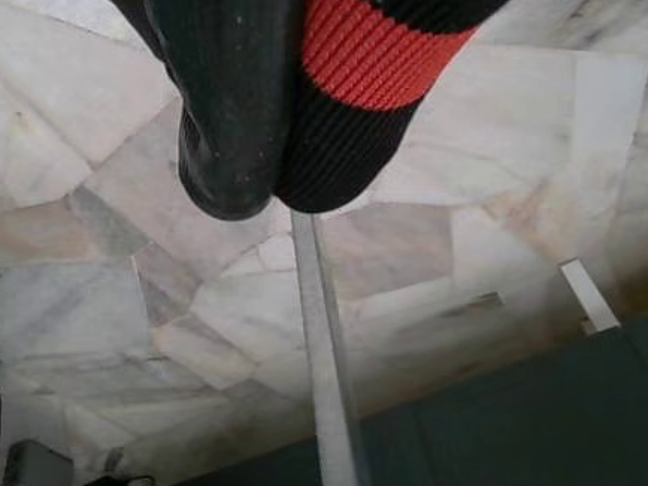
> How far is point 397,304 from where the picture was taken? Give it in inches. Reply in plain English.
Judging by eye, point 397,304 is 47.7 inches from the camera.
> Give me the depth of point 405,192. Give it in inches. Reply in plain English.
The camera sees point 405,192 at a depth of 39.3 inches.
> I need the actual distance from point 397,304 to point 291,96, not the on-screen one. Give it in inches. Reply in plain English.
The estimated distance from point 291,96 to point 397,304 is 45.8 inches.
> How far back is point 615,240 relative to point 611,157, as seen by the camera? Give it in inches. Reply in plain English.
Along the optical axis, point 615,240 is offset behind point 611,157 by 6.3 inches.
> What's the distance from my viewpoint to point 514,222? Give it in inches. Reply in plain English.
The range from the camera to point 514,222 is 43.1 inches.
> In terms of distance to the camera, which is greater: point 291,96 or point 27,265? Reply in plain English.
Between point 291,96 and point 27,265, the more distant from the lens is point 27,265.
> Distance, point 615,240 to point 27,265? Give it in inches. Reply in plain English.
Straight-line distance, point 615,240 to point 27,265: 42.4 inches.
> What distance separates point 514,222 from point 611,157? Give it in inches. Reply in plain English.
Point 514,222 and point 611,157 sit about 7.3 inches from each other.
